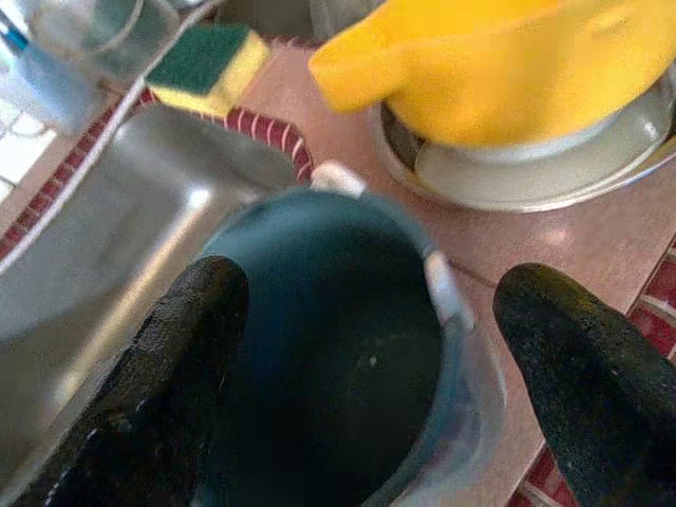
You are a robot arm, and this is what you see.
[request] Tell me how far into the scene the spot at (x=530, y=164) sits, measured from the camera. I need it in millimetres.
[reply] Its depth is about 154 mm.
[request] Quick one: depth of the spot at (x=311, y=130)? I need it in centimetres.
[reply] Somewhere near 28.3 cm.
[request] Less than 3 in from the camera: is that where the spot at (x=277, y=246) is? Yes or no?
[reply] No
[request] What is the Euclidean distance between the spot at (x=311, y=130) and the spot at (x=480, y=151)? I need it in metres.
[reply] The distance is about 0.150 m.
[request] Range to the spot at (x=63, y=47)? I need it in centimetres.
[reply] The spot at (x=63, y=47) sits about 39.7 cm away.
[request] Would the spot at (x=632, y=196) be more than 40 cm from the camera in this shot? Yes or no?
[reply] No
